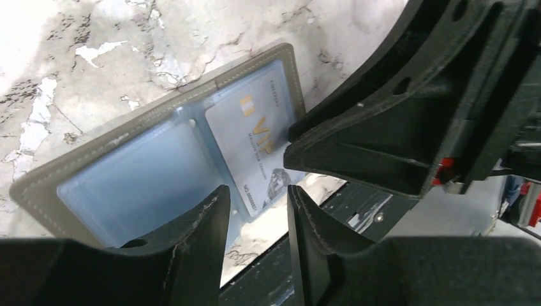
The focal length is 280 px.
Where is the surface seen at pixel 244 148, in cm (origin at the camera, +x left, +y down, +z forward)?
(1.8, -0.5, 17.3)

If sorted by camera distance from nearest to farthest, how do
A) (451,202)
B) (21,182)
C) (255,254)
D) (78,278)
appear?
1. (78,278)
2. (21,182)
3. (255,254)
4. (451,202)

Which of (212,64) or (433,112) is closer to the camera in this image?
(433,112)

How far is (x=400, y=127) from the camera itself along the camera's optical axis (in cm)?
13.7

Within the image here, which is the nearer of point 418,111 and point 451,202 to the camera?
point 418,111

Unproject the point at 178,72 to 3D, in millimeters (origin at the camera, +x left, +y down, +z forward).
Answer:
(50, -44, 144)

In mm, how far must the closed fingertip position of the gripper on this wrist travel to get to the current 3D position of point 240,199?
44

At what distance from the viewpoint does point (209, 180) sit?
0.545 ft

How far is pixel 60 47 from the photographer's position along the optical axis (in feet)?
0.370

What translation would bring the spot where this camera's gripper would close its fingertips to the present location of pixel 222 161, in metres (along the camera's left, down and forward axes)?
(0.023, -0.016, 0.019)

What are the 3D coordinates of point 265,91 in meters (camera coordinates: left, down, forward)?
(0.005, -0.040, 0.173)

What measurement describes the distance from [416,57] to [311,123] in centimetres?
7.3

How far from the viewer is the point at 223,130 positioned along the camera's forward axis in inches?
6.37

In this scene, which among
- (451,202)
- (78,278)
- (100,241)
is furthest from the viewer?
(451,202)

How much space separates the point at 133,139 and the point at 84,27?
0.052 meters

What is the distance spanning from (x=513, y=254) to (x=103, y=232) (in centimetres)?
15.7

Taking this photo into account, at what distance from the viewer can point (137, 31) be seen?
128 mm

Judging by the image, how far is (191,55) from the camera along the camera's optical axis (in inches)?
5.73

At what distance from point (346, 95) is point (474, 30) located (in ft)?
0.242

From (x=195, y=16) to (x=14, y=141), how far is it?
98 millimetres

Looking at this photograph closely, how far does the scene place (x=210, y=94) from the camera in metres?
0.154

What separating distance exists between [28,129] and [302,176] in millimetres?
166

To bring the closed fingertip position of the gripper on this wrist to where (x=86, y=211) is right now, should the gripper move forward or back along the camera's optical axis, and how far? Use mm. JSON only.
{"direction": "back", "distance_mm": 18}

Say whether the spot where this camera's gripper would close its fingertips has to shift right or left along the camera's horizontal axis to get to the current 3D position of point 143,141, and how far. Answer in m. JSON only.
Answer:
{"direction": "left", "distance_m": 0.058}

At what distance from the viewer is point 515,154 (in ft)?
1.035

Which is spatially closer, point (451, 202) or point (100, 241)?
point (100, 241)

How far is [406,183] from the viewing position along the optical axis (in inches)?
5.98
